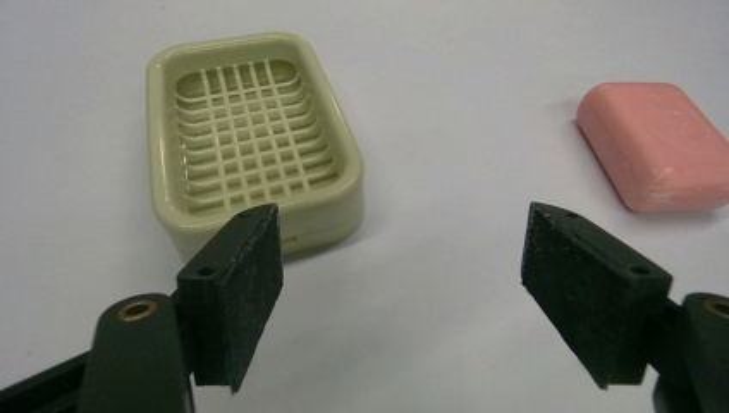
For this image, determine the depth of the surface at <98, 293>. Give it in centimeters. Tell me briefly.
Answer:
About 15.2 cm.
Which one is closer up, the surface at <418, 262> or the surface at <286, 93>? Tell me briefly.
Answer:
Closer: the surface at <418, 262>
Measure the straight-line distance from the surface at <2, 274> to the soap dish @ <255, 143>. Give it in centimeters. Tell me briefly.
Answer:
11.7 cm
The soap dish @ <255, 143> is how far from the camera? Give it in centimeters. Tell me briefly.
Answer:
It's about 18.1 cm away.
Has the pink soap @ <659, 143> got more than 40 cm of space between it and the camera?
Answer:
no
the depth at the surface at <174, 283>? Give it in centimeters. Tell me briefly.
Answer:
Depth: 15.6 cm.
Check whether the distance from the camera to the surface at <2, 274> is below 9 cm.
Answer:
no
